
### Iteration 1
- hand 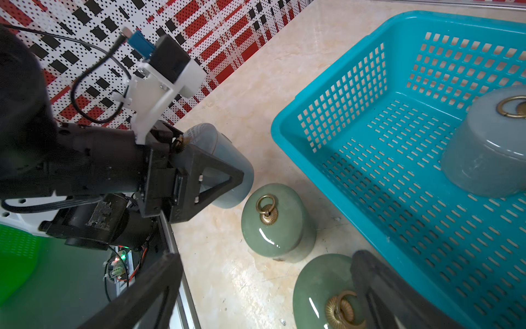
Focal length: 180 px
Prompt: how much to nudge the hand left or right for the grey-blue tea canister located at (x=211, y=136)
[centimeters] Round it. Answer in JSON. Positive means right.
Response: {"right_cm": -6}


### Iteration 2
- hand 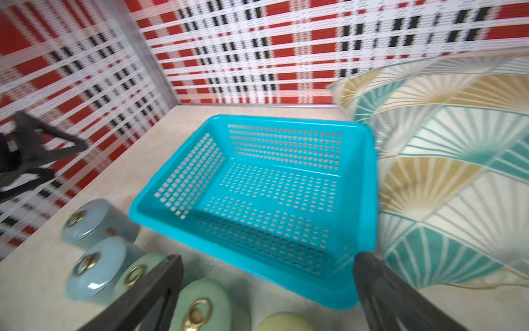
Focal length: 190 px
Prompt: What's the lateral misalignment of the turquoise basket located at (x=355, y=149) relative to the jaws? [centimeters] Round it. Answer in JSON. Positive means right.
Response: {"right_cm": 16}

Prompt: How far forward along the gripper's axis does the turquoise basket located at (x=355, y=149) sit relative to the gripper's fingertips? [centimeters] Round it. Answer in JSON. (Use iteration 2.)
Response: {"answer_cm": 25}

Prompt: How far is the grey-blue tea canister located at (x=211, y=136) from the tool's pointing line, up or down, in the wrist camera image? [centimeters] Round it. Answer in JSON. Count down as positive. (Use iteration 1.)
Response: {"down_cm": -2}

